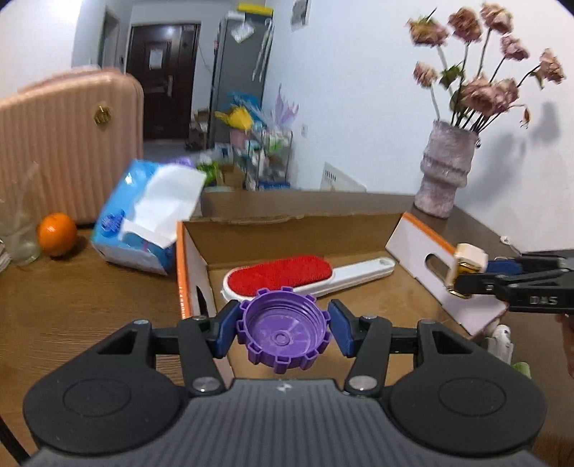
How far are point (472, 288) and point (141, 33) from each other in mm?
4973

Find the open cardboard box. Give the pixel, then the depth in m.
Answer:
(250, 233), 0.321 m

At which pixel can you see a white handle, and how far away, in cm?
(363, 273), 32.5 cm

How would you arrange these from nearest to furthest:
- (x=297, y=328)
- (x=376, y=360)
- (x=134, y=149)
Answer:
(x=376, y=360), (x=297, y=328), (x=134, y=149)

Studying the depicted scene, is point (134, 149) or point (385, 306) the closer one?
point (385, 306)

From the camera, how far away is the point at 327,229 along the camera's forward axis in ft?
1.18

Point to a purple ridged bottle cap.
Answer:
(283, 332)

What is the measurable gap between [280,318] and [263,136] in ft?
6.45

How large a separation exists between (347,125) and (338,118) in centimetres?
10.7

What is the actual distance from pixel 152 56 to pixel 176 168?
4549 millimetres

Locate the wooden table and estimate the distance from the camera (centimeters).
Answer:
[72, 305], 22.4 centimeters

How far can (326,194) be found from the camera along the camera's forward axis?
24.05 inches

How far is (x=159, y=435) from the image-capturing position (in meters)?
0.04

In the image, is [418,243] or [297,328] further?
[418,243]

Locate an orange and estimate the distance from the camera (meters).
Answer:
[57, 233], 0.264 meters

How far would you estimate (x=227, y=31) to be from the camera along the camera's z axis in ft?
7.02

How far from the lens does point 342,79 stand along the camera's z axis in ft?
4.37

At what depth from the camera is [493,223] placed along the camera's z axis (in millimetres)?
629

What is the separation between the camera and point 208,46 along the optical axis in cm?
342.1

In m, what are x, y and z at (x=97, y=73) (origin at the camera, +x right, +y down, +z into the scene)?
(-0.288, -0.252, 0.271)

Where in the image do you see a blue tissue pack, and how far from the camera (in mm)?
(144, 222), 273 mm

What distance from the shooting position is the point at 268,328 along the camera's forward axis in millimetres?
146

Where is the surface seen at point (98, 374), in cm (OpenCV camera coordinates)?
(-5.0, 3.6, 5.2)
